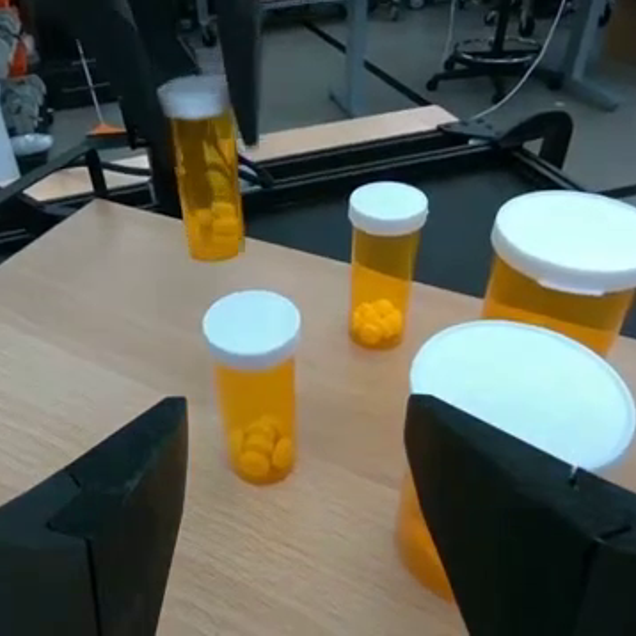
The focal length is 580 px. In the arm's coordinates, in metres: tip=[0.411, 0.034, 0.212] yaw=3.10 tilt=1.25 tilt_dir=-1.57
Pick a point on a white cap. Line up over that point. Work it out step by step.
White cap: pixel (576, 238)
Where the gripper would land: (308, 600)
Error right in the image ≈ 0.084 m
Error up in the image ≈ 0.068 m
Image right, in the arm's axes = (cos(yaw), sin(yaw)) = (cos(3.10), sin(3.10)) = (-0.999, 0.042)
Image up, in the arm's axes = (-sin(yaw), cos(yaw)) = (-0.042, -0.999)
Move = error right × image right + error up × image up = 0.084 × (-0.999, 0.042) + 0.068 × (-0.042, -0.999) = (-0.087, -0.064) m
Target = tip + move = (0.411, 0.034) + (-0.087, -0.064) = (0.324, -0.030) m
Distance to move = √((-0.087)² + (-0.064)²) = 0.108 m
Already lined up (within 0.02 m)? 0.108 ≥ 0.02, so no
